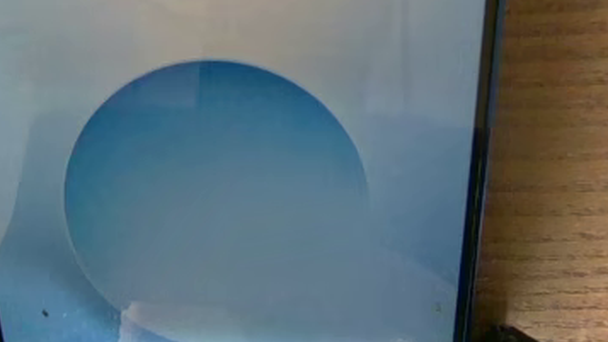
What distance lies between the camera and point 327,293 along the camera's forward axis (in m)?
0.09

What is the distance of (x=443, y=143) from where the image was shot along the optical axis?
0.266 feet

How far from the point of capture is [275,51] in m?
0.07

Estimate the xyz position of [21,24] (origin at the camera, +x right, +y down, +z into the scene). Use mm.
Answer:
(-39, -20, 71)

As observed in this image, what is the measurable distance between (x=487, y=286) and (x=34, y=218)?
0.243ft

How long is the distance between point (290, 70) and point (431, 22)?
2.0 cm

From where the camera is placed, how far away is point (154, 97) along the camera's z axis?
0.07 m

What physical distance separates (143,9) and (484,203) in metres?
0.06

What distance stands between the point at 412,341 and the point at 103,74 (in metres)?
0.06

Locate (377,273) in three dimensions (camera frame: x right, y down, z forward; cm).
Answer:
(1.1, 1.6, 8.6)

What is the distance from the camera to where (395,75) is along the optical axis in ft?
0.25

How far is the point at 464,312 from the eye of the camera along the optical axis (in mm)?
91

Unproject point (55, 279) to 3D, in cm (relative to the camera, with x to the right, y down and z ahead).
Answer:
(-3.9, 1.7, 8.3)

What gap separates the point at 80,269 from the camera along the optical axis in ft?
0.27

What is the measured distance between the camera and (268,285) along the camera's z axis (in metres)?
0.09

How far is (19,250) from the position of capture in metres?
0.08

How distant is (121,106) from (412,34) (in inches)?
1.61
